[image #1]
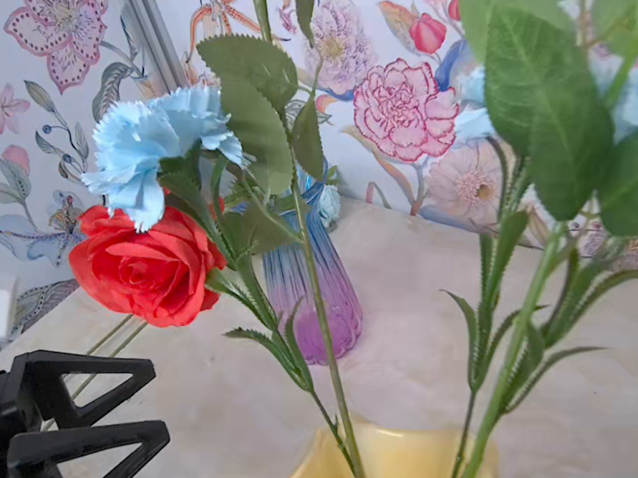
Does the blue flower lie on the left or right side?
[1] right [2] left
[2]
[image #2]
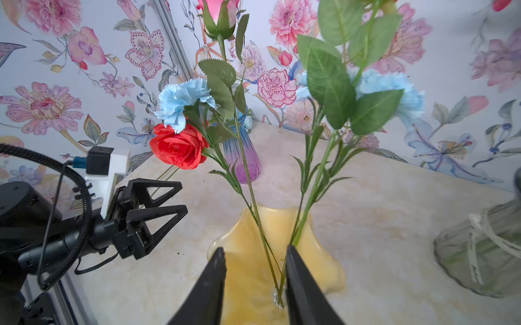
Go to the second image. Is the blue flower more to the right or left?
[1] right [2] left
[2]
